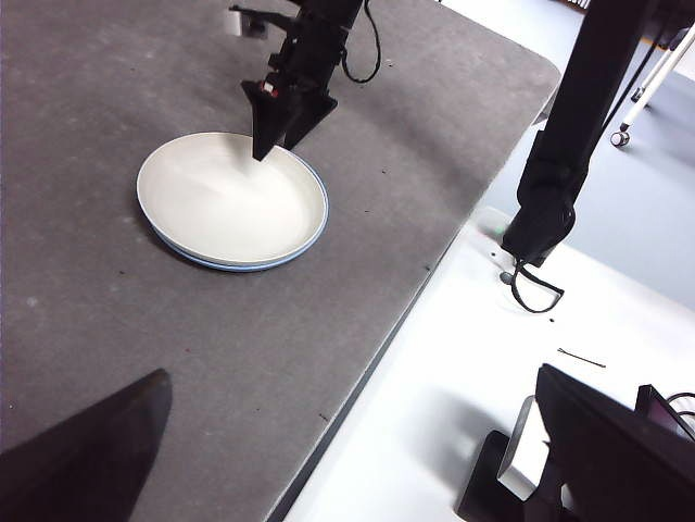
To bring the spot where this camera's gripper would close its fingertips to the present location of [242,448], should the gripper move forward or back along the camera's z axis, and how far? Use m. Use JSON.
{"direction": "forward", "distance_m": 0.298}

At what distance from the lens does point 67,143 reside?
1.912 feet

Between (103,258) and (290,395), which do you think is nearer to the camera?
(290,395)

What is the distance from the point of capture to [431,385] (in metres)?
0.49

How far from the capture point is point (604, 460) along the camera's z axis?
0.09 m

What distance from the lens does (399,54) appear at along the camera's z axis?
0.86 m

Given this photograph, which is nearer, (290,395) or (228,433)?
(228,433)

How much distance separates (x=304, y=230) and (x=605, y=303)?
14.71 inches

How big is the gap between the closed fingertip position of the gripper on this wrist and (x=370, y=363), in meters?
0.38

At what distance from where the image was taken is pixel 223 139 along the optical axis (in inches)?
23.83

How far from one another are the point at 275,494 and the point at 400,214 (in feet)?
1.17

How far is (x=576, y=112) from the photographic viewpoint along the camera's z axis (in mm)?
491

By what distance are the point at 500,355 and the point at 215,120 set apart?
0.47 metres

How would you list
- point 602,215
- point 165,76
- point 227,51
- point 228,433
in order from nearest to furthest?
1. point 228,433
2. point 165,76
3. point 227,51
4. point 602,215

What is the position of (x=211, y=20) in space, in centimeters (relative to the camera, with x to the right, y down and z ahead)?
(-23.3, -38.9, 79.9)

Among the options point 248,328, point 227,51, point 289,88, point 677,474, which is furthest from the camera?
point 227,51

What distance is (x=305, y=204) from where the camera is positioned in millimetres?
585

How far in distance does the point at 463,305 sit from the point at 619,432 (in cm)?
47.7

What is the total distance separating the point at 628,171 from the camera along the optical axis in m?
2.13

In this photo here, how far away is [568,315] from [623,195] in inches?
66.98

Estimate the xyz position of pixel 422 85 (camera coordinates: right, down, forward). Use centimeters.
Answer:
(11.1, -29.1, 81.6)

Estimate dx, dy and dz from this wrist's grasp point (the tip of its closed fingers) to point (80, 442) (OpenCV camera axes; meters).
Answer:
(-0.049, 0.002, -0.036)

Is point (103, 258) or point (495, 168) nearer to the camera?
point (103, 258)

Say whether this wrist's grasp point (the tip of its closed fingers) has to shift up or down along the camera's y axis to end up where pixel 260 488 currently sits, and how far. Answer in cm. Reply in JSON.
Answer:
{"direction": "down", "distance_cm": 15.6}

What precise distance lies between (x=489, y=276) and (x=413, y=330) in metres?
0.13

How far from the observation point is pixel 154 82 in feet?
2.24

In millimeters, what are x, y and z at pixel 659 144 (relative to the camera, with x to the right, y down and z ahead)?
(1419, -548, 2313)
